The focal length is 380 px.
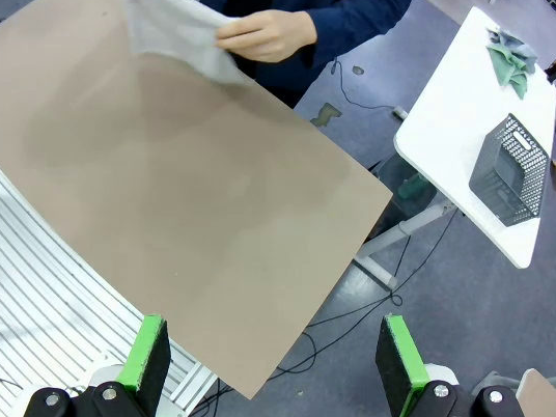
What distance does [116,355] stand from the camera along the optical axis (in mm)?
749

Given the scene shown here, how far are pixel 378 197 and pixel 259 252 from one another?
1.102 feet

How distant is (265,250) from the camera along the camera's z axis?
30.86 inches

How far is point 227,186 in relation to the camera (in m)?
0.81

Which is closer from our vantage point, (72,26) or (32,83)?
(32,83)

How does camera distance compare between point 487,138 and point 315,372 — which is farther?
point 315,372

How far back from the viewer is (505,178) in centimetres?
109.1

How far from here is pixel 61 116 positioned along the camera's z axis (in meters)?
0.77

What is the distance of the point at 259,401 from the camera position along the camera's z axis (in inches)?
58.52

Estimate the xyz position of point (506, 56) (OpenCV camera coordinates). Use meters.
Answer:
(0.980, -0.658, 1.311)

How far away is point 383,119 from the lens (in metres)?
2.21

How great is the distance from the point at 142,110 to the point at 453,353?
1897 mm

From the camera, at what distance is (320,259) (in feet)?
2.65

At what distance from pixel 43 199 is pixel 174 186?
11.54 inches

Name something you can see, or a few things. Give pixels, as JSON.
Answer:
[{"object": "towel", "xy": [169, 19]}]

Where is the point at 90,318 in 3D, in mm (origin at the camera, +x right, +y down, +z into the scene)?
(-428, 250, 762)

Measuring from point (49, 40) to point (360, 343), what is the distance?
1.73m

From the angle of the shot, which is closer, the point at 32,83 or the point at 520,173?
the point at 32,83
